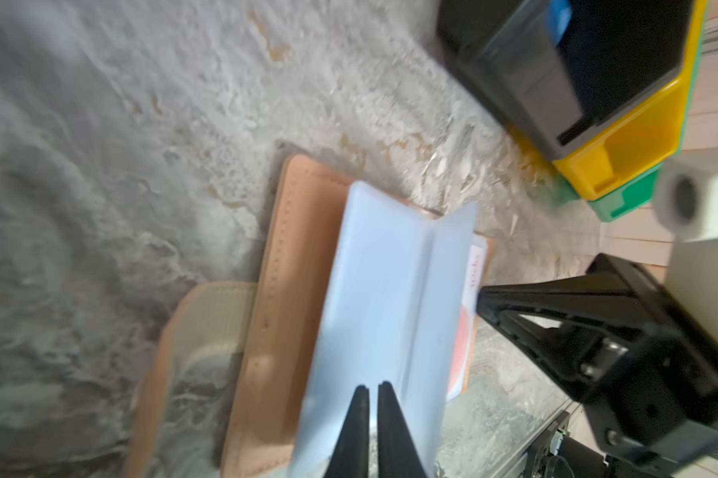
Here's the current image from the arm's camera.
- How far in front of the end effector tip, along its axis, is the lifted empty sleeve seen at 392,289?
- about 1.4 inches
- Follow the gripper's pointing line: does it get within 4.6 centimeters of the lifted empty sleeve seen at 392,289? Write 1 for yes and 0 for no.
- 1
